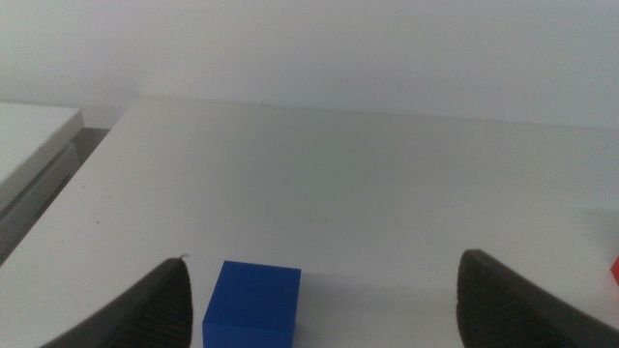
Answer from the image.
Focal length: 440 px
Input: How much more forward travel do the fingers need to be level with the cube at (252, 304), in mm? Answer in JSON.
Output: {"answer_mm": 112}
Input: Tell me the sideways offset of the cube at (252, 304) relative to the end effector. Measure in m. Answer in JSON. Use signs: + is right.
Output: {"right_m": -0.038}
